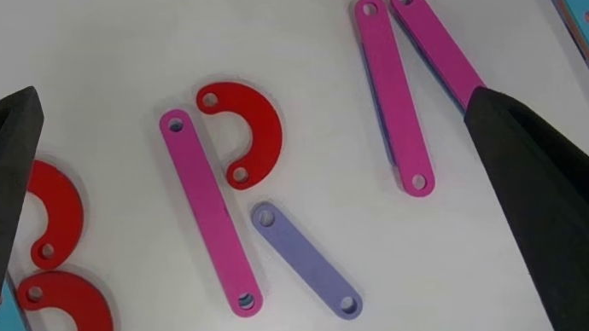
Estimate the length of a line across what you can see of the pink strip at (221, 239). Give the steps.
True span ≈ 13.0 cm
Edge pixels: (171, 111), (251, 315)
Apparent span = √((251 - 171)² + (315 - 111)²) = 219 px
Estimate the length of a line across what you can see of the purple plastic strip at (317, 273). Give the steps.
True span ≈ 9.0 cm
Edge pixels: (255, 206), (357, 315)
Apparent span = √((357 - 255)² + (315 - 206)²) = 149 px
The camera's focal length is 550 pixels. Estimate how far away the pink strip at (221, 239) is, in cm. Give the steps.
Distance = focal length · true span / apparent span = 550 · 13.0 / 219 = 32.6 cm
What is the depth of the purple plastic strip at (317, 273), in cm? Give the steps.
Distance = focal length · true span / apparent span = 550 · 9.0 / 149 = 33.2 cm
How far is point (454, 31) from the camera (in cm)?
36.2
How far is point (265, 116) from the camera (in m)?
0.344
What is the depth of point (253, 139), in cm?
34.2
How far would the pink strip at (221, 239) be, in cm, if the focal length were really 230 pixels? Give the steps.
Distance = focal length · true span / apparent span = 230 · 13.0 / 219 = 13.7 cm
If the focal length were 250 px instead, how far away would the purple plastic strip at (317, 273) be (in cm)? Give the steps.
Distance = focal length · true span / apparent span = 250 · 9.0 / 149 = 15.1 cm
